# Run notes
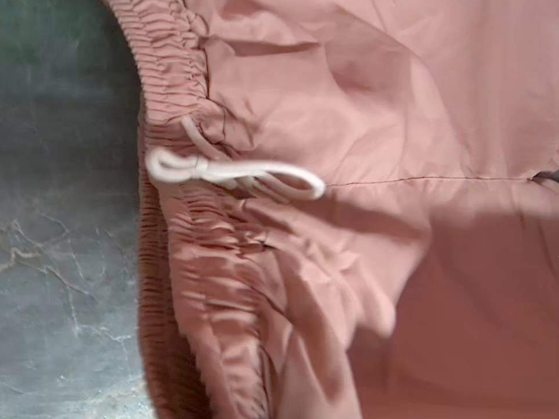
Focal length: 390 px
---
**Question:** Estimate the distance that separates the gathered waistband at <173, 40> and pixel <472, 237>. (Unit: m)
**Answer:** ~0.25 meters

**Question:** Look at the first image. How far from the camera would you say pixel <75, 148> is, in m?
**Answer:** ~0.22 meters

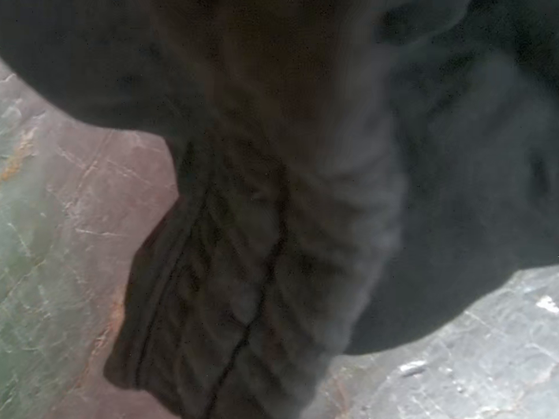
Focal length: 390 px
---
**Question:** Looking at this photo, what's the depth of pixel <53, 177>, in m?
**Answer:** ~0.19 meters

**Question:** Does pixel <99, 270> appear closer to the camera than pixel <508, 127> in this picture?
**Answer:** nope

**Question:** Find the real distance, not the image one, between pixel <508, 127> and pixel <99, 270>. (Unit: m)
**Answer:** ~0.17 meters

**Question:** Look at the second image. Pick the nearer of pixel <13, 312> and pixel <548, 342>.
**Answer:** pixel <548, 342>

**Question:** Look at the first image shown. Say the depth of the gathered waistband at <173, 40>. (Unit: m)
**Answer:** ~0.19 meters

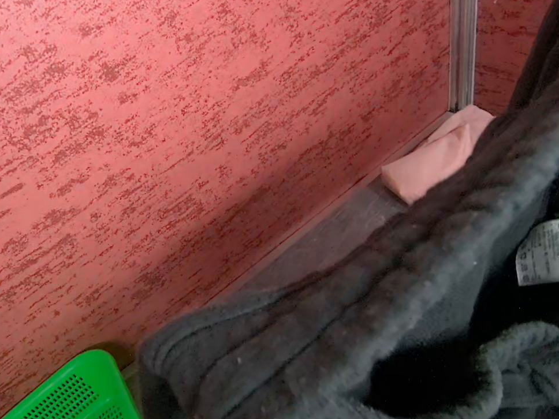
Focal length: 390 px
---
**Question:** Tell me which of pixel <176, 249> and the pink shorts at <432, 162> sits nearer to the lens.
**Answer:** pixel <176, 249>

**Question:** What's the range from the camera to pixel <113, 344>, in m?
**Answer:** ~0.67 meters

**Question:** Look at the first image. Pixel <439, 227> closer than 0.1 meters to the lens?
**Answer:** nope

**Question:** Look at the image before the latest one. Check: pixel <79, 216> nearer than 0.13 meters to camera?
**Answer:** nope

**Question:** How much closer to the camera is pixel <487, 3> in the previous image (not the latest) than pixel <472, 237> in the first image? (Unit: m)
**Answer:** 0.18 meters

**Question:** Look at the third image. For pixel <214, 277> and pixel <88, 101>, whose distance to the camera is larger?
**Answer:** pixel <214, 277>

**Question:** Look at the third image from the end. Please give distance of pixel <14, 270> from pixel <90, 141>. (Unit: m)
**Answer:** ~0.08 meters

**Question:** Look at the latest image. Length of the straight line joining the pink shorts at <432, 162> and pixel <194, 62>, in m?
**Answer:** ~0.47 meters

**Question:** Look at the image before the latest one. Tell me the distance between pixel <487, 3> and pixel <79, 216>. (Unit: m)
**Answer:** ~0.18 meters

